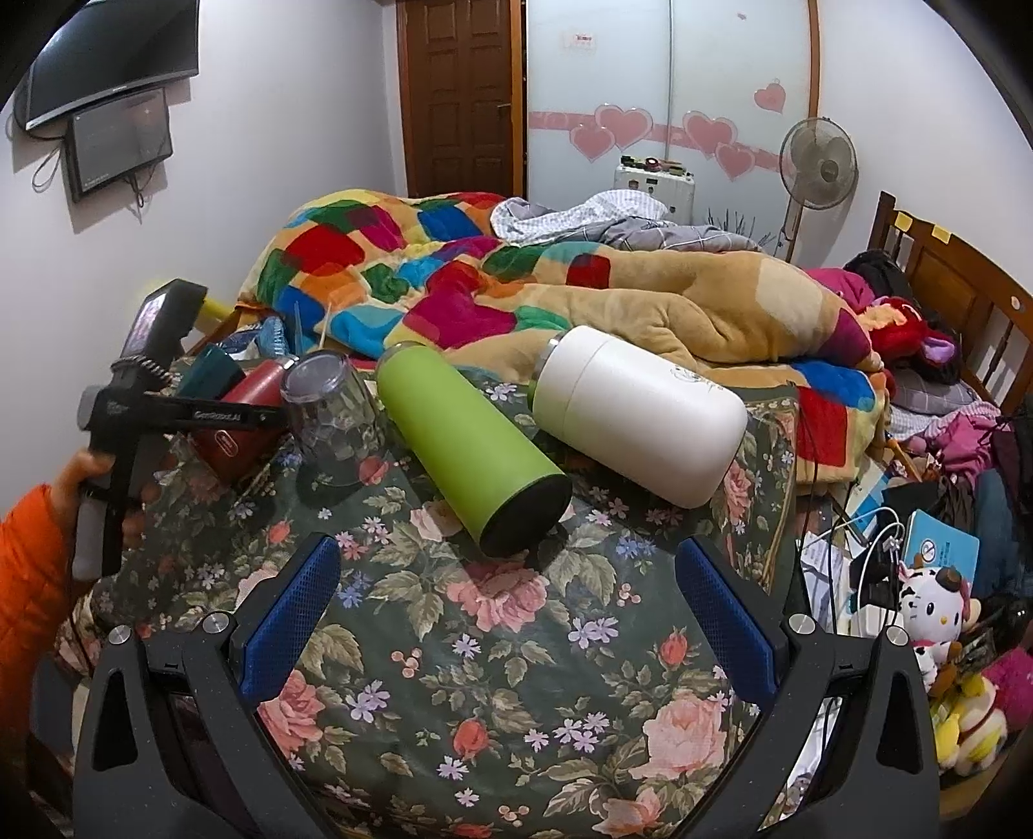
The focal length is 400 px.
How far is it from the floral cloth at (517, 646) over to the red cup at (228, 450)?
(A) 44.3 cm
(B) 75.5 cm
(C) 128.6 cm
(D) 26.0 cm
D
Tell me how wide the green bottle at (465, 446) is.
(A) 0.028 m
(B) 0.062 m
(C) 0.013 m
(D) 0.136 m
B
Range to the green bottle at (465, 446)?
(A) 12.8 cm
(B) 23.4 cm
B
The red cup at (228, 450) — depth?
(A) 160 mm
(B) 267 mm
B
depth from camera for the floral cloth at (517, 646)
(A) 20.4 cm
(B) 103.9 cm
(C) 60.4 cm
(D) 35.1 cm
A
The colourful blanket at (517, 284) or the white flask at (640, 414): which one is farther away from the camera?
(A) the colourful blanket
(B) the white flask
A
